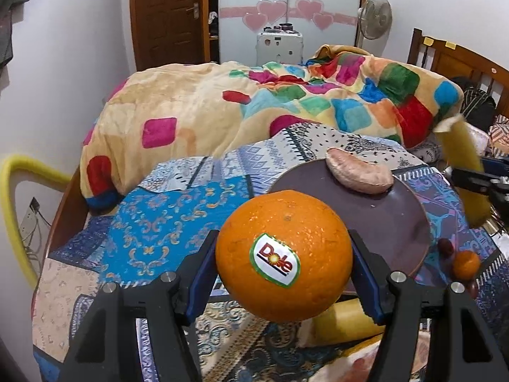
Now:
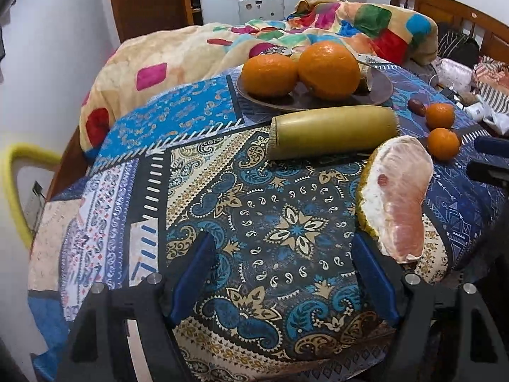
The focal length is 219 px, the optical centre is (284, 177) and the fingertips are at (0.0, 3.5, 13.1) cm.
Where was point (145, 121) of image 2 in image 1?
[153, 235]
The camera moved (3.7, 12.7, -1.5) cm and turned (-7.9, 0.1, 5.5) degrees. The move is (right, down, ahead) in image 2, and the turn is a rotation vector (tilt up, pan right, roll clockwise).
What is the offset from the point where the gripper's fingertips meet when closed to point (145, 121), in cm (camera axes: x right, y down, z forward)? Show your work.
In image 1: (153, 235)
Lens distortion: too large to triangulate
Estimated depth ~ 24.2 cm
Right of the camera ~ -18.6 cm
Down from the camera ~ -7.5 cm
From the fingertips = (right, down, depth) - fingertips = (-18.6, -7.5, 24.2) - (0.0, 3.5, 13.1) = (-18.6, -11.0, 11.1) cm
Between the fingers? no
